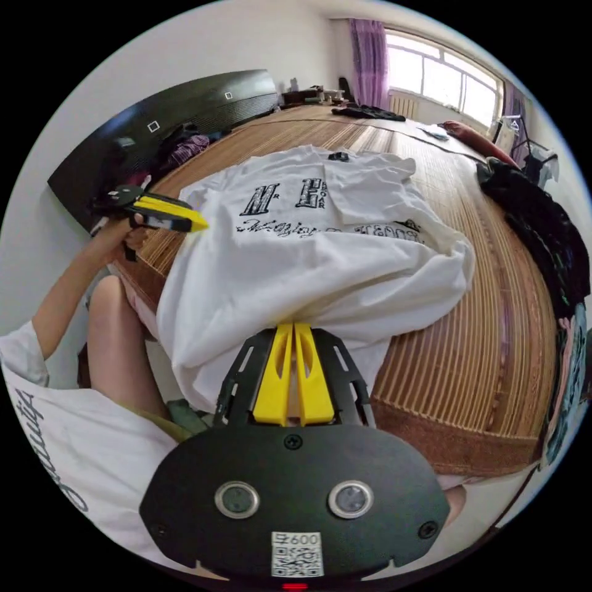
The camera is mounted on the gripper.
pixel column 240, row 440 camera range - 4 cm
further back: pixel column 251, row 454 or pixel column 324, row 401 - pixel column 324, row 401
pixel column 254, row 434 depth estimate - 5 cm
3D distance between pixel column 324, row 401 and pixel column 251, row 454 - 4 cm
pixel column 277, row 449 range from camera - 4 cm
